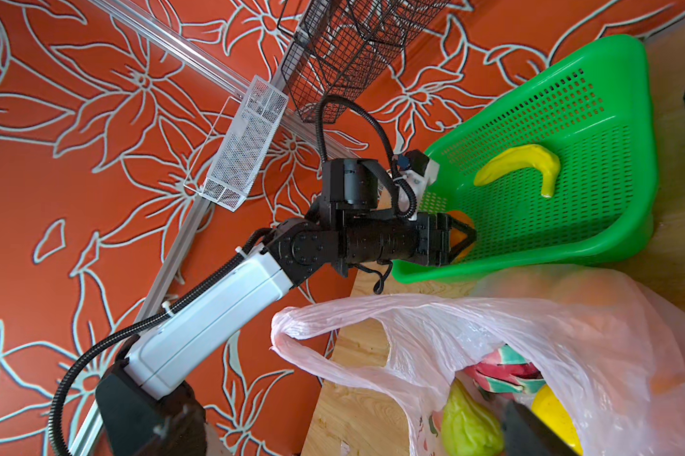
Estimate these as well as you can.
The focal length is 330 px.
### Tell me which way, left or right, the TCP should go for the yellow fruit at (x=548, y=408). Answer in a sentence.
Compared with the jaws, the yellow fruit at (x=548, y=408) is off to the right.

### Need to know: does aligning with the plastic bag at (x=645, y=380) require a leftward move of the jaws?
no

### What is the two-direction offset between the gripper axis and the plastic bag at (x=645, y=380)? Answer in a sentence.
To line the gripper up with the plastic bag at (x=645, y=380) in its own frame, it should move 18.9 cm right and 8.5 cm down.

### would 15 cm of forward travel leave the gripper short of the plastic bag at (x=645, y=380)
no

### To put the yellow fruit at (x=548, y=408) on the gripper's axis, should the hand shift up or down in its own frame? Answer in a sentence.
In the gripper frame, pointing straight at the yellow fruit at (x=548, y=408) requires the gripper to move down.

